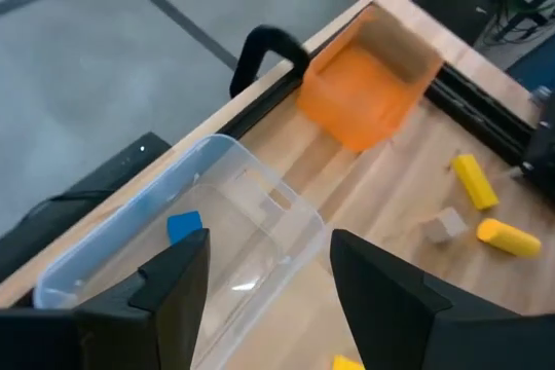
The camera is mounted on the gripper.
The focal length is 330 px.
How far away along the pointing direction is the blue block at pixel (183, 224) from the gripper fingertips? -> about 0.175 metres
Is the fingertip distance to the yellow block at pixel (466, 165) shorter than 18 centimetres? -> nope
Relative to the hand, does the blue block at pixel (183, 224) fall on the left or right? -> left
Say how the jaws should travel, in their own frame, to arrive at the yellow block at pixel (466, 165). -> 0.286 metres right / 0.069 metres down / 0.333 metres forward
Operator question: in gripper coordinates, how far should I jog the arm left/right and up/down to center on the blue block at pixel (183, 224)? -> 0.067 metres left / 0.078 metres down
